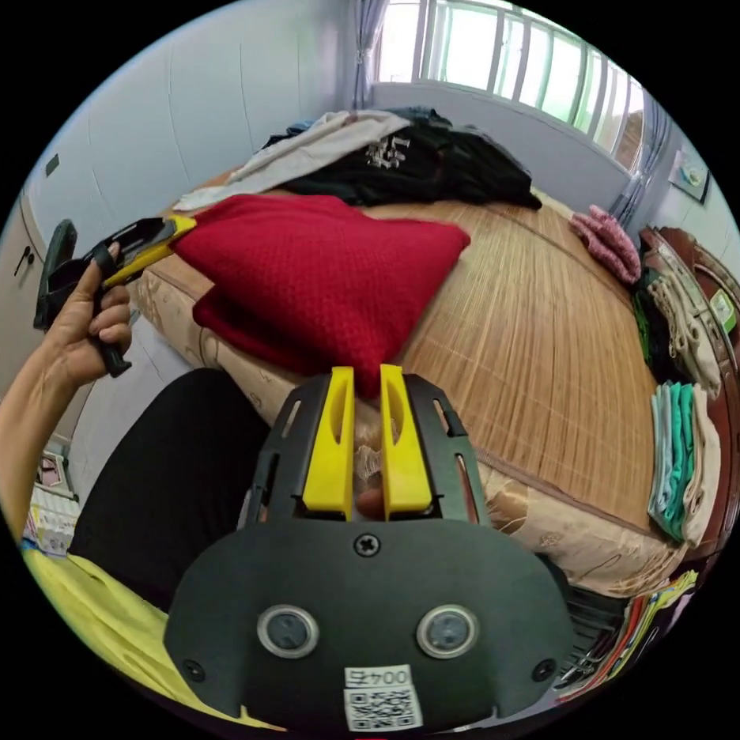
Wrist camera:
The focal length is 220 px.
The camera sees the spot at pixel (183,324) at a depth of 33.0 cm.
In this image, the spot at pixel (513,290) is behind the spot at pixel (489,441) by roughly 13.7 cm.
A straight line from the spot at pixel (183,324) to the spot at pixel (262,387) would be 24.9 cm long.
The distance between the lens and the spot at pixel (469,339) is 30.3 cm.
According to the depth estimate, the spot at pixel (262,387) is 27.2 cm from the camera.
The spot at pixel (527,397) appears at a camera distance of 26.3 cm.
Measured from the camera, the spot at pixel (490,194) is 55.9 cm away.
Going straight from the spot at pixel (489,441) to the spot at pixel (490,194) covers 82.0 cm.
